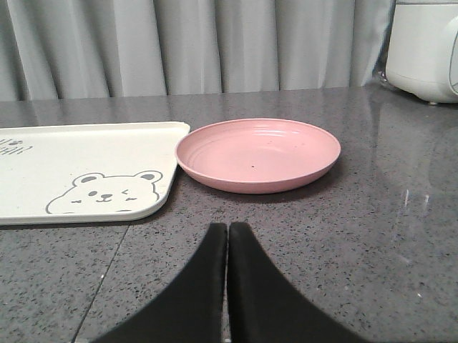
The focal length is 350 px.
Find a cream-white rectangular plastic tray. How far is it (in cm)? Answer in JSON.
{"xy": [99, 171], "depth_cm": 43.5}
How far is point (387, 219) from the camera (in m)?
0.325
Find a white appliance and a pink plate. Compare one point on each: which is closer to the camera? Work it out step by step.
White appliance: at (422, 62), depth ≈ 60.1 cm
Pink plate: at (253, 156), depth ≈ 44.8 cm
Comparison: 44.8 < 60.1
Closer: pink plate
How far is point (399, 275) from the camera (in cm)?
26.1
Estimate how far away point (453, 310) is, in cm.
23.0
